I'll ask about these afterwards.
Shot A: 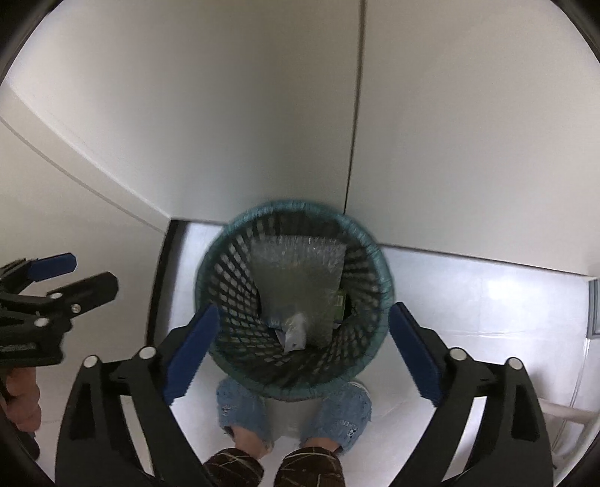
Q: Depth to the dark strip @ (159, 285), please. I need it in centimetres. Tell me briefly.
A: Maybe 56.0 centimetres.
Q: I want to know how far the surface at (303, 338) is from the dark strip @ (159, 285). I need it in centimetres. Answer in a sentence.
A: It comes to 43.1 centimetres.
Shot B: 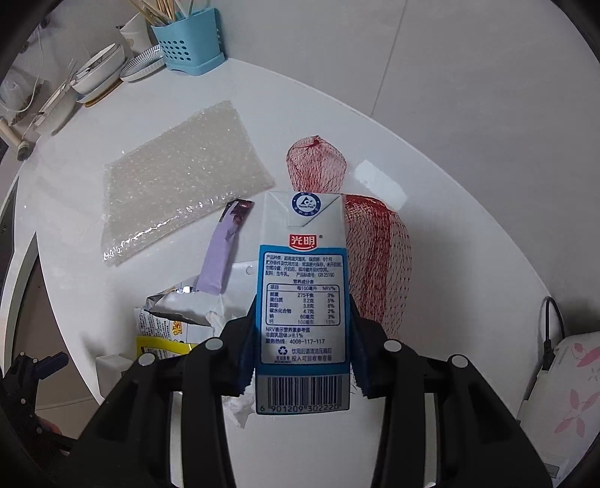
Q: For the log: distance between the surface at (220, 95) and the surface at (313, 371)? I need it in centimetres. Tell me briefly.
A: Estimated: 38.1 centimetres.
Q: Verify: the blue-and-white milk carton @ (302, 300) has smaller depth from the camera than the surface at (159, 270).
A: yes
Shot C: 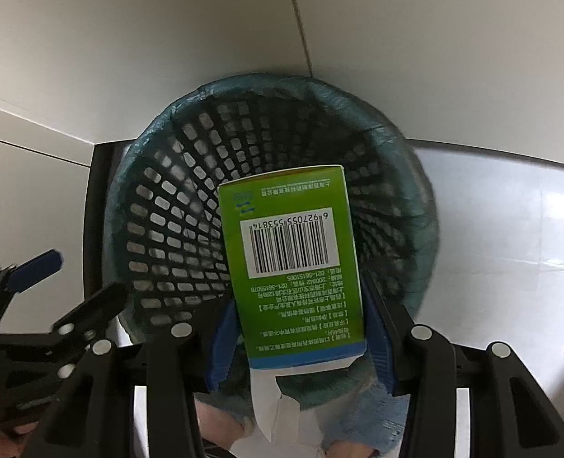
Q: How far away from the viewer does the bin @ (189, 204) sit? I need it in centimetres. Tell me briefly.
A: 31.7 centimetres or so.
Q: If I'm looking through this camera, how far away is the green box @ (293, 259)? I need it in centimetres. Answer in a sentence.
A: Its depth is about 10.0 centimetres.
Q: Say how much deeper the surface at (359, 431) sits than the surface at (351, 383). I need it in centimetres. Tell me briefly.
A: 16.9 centimetres behind.
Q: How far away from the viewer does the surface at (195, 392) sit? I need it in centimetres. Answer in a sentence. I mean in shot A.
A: The camera is 48.9 centimetres from the surface at (195, 392).
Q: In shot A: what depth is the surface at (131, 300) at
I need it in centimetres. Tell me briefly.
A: Roughly 42.3 centimetres from the viewpoint.
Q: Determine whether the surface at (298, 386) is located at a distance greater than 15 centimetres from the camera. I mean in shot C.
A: yes
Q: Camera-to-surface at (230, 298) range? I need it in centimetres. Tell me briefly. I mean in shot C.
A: Roughly 10.0 centimetres from the viewpoint.
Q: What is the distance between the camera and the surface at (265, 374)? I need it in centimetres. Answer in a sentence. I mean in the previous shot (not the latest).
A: I'd estimate 8.3 centimetres.
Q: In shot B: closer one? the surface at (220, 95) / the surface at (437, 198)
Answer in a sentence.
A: The surface at (437, 198) is in front.
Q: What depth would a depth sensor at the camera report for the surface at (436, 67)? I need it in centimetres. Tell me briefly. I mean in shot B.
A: Roughly 15.3 centimetres from the viewpoint.
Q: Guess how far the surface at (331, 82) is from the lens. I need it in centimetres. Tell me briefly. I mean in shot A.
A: Close to 12.9 centimetres.
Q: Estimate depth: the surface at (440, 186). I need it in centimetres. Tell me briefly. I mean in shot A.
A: Around 21.1 centimetres.
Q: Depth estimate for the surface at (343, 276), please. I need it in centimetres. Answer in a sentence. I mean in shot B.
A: I'd estimate 10.3 centimetres.
